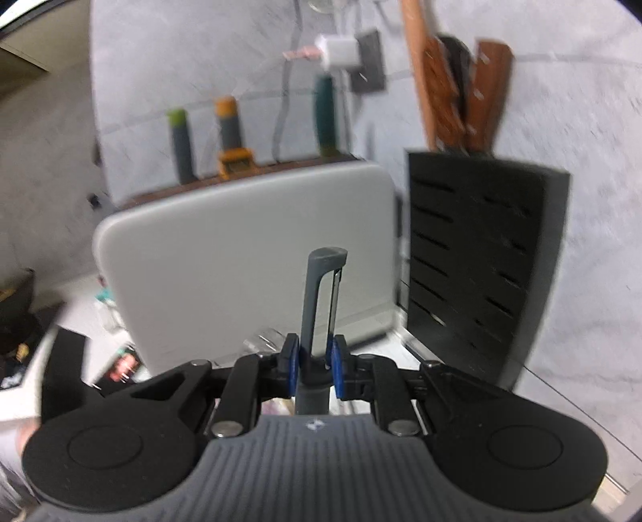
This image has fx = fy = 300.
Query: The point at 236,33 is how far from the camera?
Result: approximately 13.3 in
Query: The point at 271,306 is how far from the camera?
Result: approximately 14.5 in
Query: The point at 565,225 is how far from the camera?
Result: approximately 7.2 in
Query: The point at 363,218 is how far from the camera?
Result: approximately 14.6 in
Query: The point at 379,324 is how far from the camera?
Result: approximately 17.9 in
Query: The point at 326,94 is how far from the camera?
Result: approximately 13.2 in
